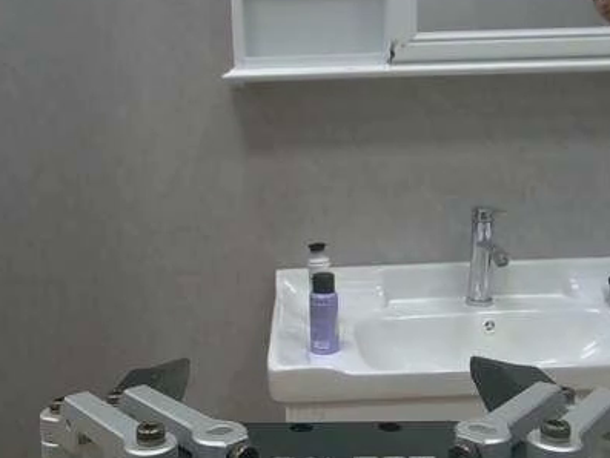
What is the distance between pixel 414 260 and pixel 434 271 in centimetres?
4.5

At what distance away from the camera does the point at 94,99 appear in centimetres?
112.3

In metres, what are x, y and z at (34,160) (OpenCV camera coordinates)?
(-0.511, -0.129, 1.135)

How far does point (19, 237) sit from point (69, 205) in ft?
0.389

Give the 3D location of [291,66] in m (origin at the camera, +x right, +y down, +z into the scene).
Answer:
(-0.023, -0.274, 1.025)

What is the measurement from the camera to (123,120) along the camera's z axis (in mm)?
1131

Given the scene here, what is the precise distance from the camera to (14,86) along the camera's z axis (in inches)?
43.77

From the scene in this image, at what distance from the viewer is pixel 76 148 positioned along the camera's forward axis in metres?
1.135

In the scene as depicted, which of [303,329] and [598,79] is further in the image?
[598,79]

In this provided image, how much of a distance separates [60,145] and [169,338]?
42.9 cm

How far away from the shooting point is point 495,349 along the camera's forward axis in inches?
42.99

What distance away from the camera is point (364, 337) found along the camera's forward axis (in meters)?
1.025

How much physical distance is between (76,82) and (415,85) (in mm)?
635

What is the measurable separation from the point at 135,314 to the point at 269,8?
0.640 m

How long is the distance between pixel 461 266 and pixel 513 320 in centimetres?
14.4

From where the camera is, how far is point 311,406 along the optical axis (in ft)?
2.477

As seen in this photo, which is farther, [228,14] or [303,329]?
[228,14]

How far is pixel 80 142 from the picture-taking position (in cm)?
113.4

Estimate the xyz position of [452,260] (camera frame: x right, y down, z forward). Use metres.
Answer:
(0.294, 0.063, 1.199)

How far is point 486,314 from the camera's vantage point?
1.112 meters

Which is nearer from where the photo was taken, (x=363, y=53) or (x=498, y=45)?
(x=498, y=45)
